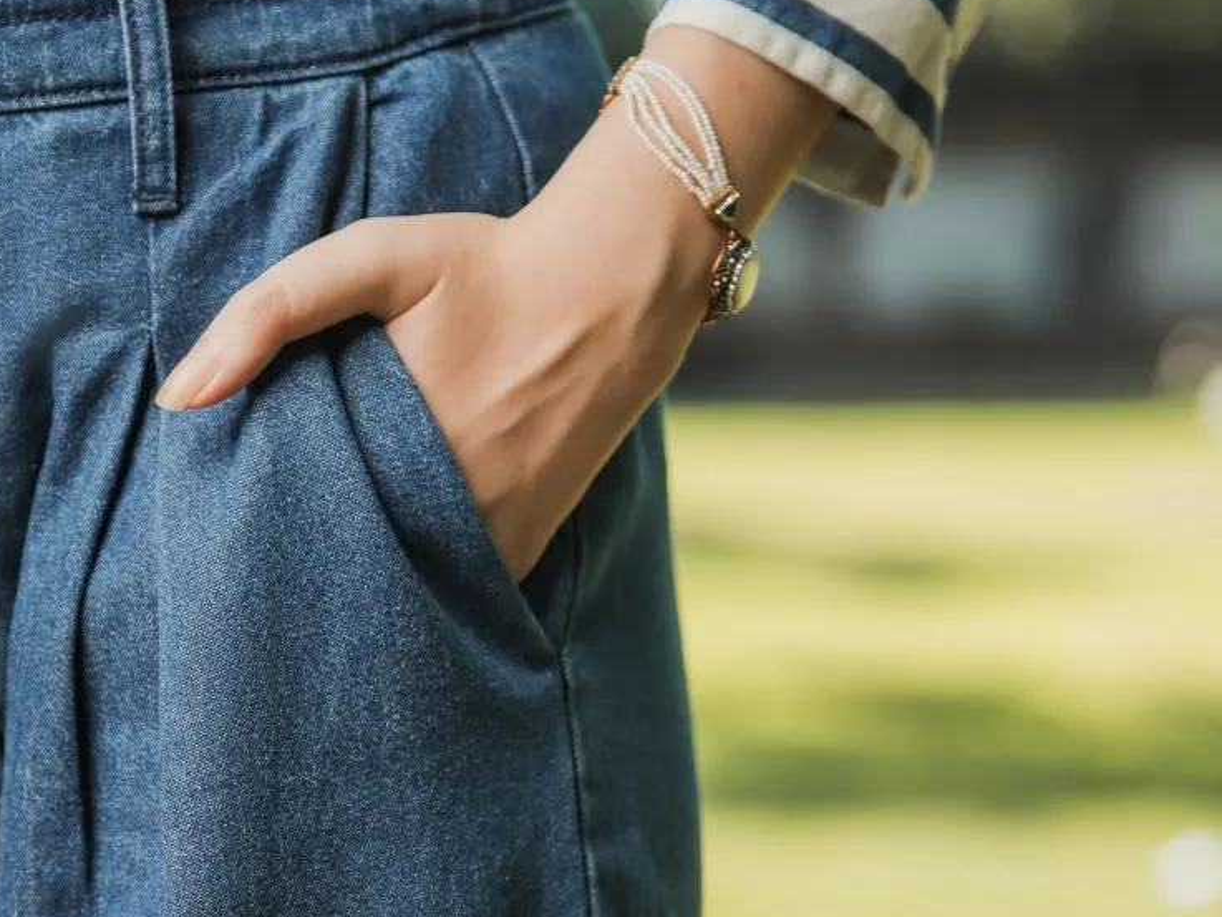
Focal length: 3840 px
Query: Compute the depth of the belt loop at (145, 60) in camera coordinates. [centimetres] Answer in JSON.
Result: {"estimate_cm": 87.3}
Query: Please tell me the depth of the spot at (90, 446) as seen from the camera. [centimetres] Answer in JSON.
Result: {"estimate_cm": 89.5}
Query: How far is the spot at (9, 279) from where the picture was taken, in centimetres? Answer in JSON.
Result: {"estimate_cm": 88.2}
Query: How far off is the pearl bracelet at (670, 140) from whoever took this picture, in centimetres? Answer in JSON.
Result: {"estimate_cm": 89.1}
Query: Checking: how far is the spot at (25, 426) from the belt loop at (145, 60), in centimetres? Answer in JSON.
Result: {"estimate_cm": 9.1}
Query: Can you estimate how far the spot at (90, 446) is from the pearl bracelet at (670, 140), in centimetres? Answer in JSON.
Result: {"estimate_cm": 15.3}
